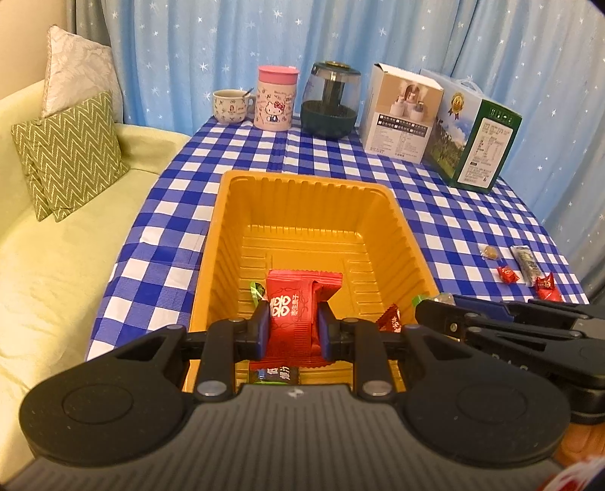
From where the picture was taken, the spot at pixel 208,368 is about 68 millimeters away.
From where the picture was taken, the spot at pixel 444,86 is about 491 millimeters away.
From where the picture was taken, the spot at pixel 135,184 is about 928 millimeters away.
